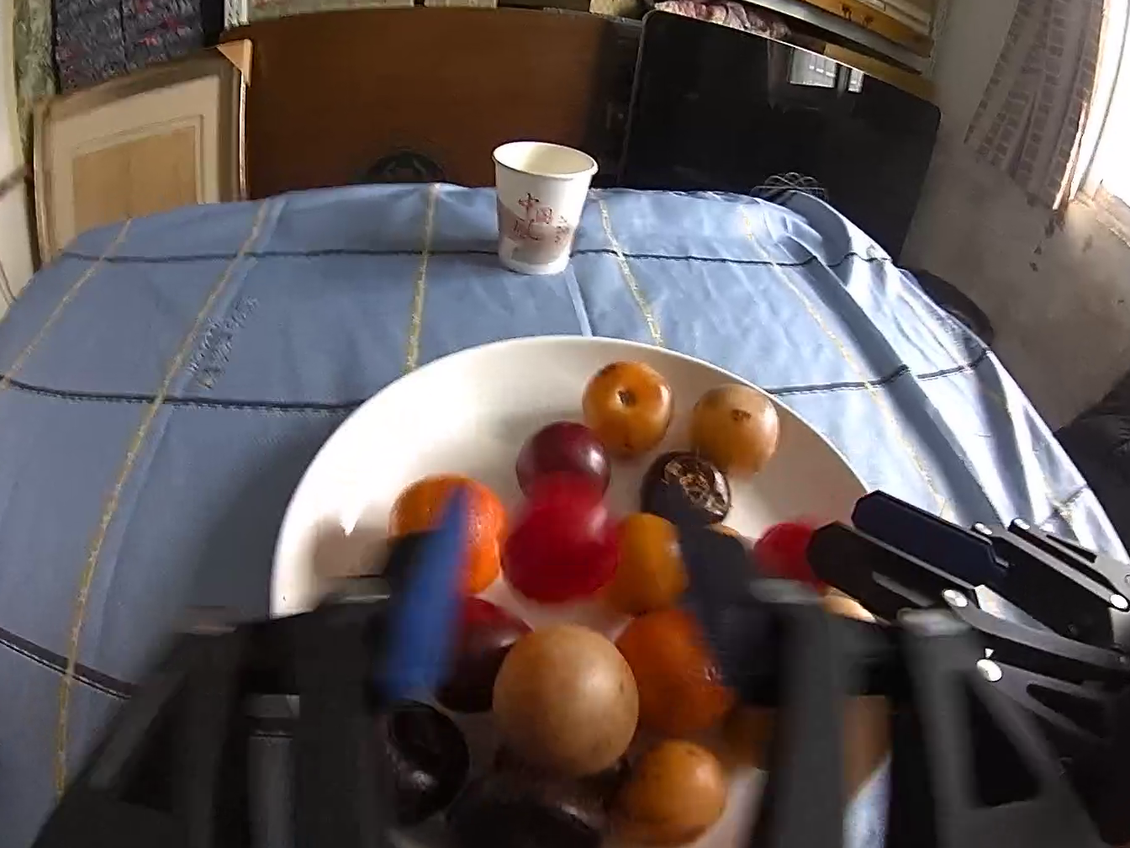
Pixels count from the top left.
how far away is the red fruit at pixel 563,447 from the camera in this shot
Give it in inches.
It's about 8.1 inches away.
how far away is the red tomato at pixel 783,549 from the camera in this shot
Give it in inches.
It's about 7.6 inches away.
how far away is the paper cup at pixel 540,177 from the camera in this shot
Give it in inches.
It's about 12.7 inches away.
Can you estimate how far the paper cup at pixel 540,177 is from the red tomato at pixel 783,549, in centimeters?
Around 26.0 centimeters, point to point.
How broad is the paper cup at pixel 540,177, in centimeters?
That'd be about 6.0 centimeters.
